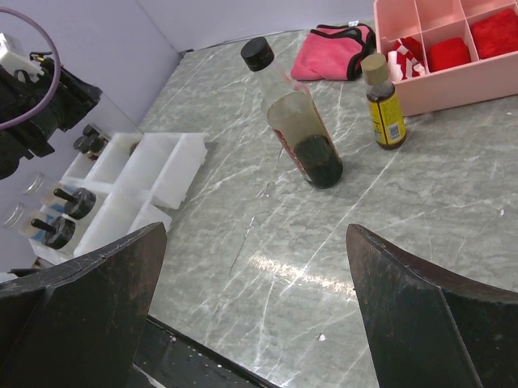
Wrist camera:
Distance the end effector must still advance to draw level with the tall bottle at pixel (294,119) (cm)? It's 23.3cm.
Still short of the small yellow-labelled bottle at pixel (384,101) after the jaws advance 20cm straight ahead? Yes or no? yes
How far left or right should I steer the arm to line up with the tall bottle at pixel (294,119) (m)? Probably 0.038m to the right.
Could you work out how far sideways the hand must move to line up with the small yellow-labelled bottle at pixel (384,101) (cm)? 15.8cm to the right to line up with the small yellow-labelled bottle at pixel (384,101).
